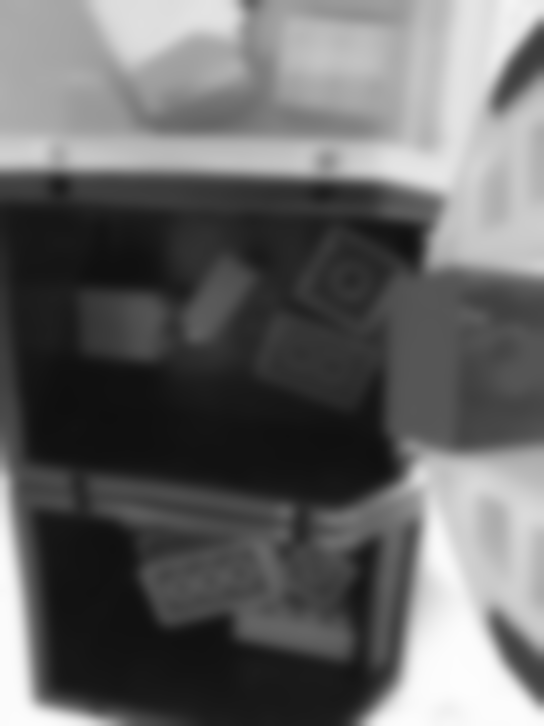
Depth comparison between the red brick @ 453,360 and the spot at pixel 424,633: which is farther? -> the spot at pixel 424,633
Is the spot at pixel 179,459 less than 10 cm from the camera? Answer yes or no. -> no
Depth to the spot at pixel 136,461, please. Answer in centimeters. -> approx. 18.6 cm
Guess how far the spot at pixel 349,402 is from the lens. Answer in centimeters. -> approx. 20.4 cm
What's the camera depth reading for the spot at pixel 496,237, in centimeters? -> approx. 6.3 cm
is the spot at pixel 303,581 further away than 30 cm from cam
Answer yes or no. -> no
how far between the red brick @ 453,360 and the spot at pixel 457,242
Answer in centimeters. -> approx. 2.0 cm
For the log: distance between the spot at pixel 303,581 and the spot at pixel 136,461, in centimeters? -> approx. 11.7 cm
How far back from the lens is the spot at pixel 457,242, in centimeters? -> approx. 7.4 cm
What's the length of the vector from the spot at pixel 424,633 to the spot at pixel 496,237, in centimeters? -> approx. 27.1 cm
